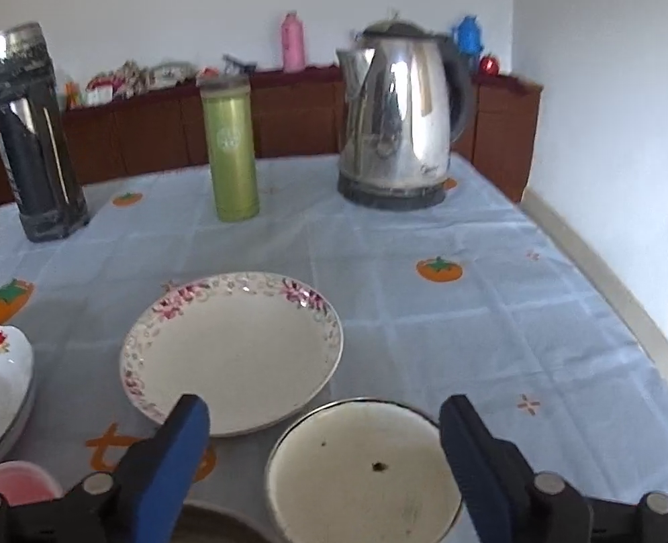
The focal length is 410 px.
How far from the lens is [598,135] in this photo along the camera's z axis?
1.635 meters

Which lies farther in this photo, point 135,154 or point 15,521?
point 135,154

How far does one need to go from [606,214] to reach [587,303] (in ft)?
5.561

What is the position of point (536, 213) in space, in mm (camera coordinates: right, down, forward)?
(1228, -364, 2277)

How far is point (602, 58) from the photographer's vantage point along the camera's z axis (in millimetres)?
1461

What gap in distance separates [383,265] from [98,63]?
2646 millimetres

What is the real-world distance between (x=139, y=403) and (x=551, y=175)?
7.909 ft

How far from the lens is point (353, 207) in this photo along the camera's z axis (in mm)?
552

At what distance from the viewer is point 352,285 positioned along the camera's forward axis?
40.6cm

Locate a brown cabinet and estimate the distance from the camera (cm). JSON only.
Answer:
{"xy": [307, 120], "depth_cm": 211.0}

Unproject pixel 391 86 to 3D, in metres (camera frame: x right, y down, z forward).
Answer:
(0.074, -0.234, 0.481)

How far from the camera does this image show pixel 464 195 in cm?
59.0

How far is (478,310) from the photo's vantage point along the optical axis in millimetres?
371

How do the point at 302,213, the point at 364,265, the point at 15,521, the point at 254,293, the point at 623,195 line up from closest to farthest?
the point at 15,521, the point at 254,293, the point at 364,265, the point at 302,213, the point at 623,195

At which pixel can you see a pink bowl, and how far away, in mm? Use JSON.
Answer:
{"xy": [25, 482], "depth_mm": 174}

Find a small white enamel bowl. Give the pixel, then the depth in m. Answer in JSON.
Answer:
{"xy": [364, 484], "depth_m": 0.232}

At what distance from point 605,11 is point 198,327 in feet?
7.037

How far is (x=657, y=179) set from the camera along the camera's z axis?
50.57 inches

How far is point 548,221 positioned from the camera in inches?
84.53

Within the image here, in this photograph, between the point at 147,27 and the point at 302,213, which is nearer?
the point at 302,213
